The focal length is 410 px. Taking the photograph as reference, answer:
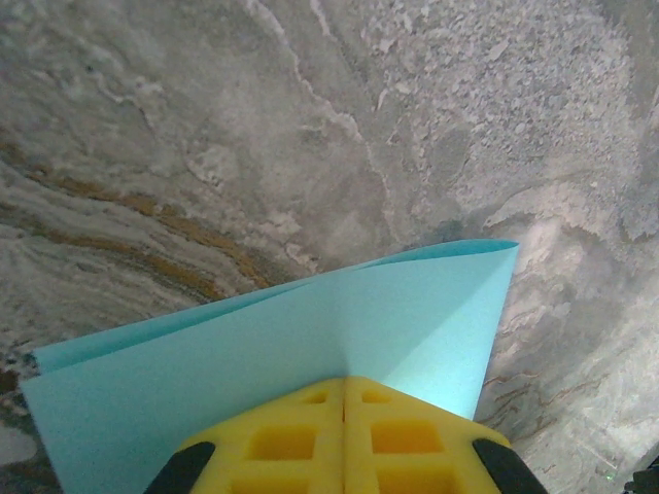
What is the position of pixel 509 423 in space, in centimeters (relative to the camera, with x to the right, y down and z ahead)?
(6.7, 6.8, 15.5)

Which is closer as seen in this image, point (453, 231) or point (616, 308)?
point (453, 231)

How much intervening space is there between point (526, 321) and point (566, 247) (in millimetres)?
27

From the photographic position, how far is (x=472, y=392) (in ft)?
0.402

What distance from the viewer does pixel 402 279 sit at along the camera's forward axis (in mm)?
88

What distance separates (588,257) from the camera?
0.142 m

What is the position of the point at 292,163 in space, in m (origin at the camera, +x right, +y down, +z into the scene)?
(-0.007, -0.014, 0.067)

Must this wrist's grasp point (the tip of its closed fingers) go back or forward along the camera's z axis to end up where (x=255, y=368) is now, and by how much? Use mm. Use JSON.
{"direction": "back", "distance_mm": 18}

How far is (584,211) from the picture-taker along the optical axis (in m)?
0.128

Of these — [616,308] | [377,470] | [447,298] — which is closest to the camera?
[377,470]

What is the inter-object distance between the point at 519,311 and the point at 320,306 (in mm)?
79

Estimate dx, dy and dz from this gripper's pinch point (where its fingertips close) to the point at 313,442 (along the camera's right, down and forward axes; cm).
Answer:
(-0.5, -0.1, -2.3)

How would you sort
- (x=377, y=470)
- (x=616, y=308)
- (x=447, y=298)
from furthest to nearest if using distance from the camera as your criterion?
1. (x=616, y=308)
2. (x=447, y=298)
3. (x=377, y=470)

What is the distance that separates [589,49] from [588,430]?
0.206 meters

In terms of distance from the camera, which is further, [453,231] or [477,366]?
[477,366]

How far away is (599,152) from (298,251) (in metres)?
0.103

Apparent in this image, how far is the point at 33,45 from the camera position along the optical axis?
44 mm

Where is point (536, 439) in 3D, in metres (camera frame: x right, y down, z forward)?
(0.091, 0.086, 0.180)

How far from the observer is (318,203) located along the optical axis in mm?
72

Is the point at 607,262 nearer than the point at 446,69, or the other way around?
the point at 446,69

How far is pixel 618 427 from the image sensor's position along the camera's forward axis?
0.833 feet

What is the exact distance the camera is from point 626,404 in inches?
9.66

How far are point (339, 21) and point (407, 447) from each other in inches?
2.86

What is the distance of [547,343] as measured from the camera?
148 millimetres

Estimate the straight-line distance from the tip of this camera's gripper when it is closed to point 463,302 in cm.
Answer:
3.9

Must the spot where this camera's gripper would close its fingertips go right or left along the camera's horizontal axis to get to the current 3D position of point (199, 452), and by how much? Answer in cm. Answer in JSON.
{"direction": "left", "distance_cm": 2.2}

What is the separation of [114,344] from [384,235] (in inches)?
2.05
